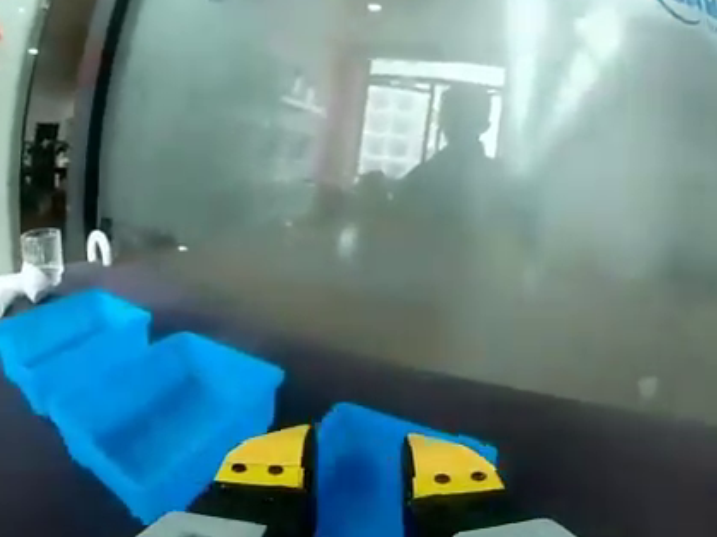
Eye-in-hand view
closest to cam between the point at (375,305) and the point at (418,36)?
Looks like the point at (418,36).
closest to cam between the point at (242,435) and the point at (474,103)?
Looks like the point at (242,435).
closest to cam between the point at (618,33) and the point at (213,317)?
Looks like the point at (618,33).
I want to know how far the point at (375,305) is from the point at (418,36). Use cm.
33.9 cm or so.
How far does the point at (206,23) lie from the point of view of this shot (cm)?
The camera is 46.5 cm from the point at (206,23).
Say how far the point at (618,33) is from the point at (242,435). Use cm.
54.8 cm or so.
